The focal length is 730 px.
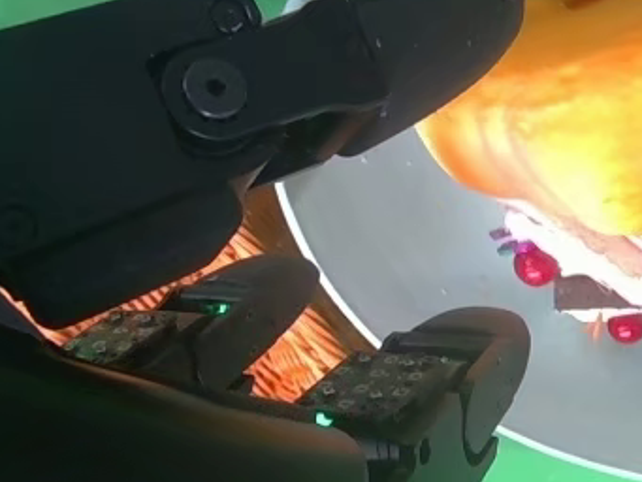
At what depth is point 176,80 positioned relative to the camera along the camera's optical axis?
77mm

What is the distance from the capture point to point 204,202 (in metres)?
0.081

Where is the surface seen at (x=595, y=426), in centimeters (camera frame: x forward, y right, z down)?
(24.3, 9.5, 6.4)

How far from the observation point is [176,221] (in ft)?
0.261

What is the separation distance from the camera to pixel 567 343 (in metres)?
0.271

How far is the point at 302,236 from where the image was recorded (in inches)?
9.19

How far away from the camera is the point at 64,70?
0.074m

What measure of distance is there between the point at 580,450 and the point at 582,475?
0.603 ft

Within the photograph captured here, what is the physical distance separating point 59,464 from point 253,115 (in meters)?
0.041

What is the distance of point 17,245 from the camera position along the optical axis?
0.070m

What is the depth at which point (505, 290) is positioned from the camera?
0.908 feet

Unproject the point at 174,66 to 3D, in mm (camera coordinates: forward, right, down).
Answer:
(78, -15, -18)

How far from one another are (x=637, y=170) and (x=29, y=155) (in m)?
0.118

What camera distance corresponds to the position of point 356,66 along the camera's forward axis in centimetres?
8.7

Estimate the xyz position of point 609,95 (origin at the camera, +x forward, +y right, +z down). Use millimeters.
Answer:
(139, 56, -28)
